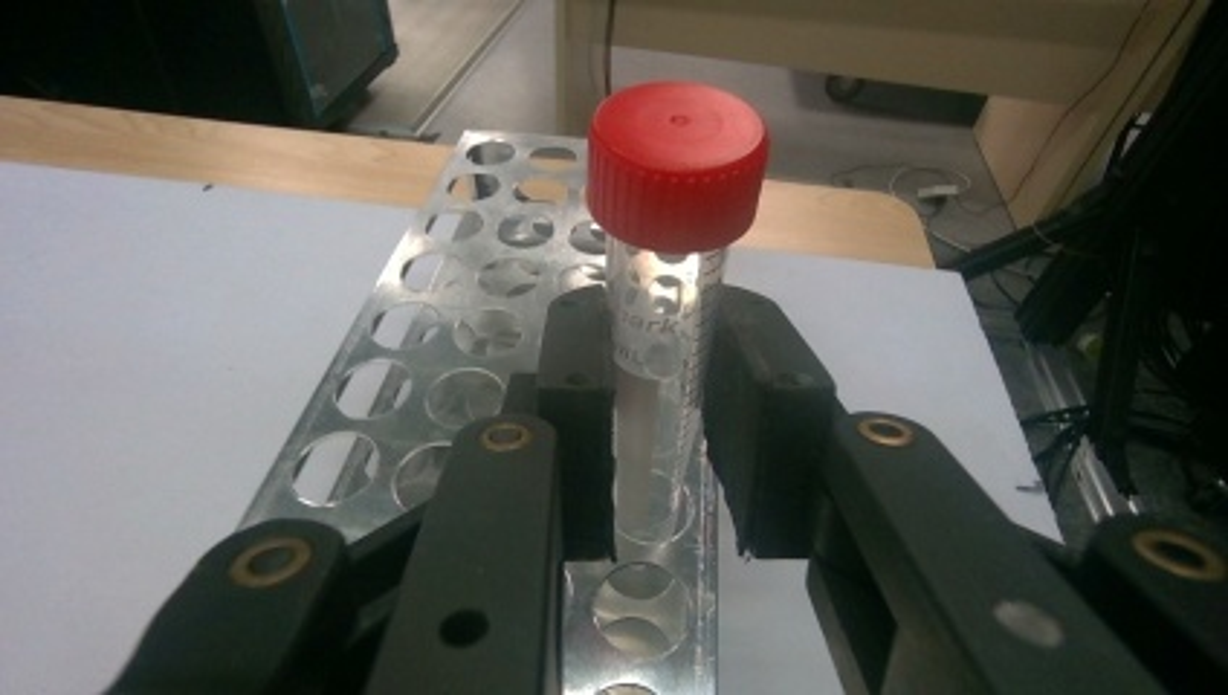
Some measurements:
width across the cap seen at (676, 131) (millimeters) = 18
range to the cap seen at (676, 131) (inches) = 2.6
